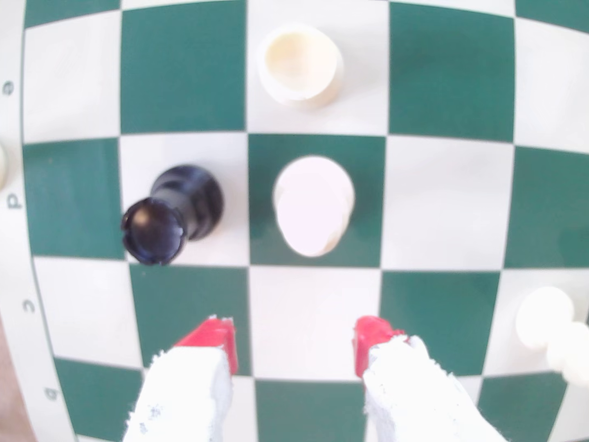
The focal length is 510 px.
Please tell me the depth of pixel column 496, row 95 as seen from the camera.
Roughly 12.6 cm.
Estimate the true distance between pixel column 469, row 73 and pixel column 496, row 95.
Roughly 1.0 cm.
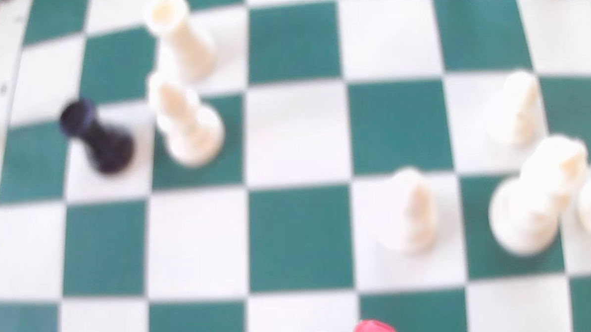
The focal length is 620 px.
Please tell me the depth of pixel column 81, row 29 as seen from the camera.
Roughly 25.3 cm.
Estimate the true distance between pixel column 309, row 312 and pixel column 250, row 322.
Roughly 2.0 cm.
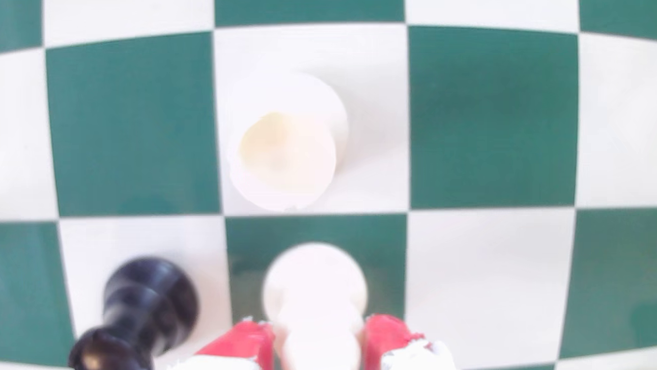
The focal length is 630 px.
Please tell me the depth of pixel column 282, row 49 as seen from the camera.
Roughly 11.9 cm.
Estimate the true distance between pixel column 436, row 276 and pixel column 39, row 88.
Roughly 9.3 cm.
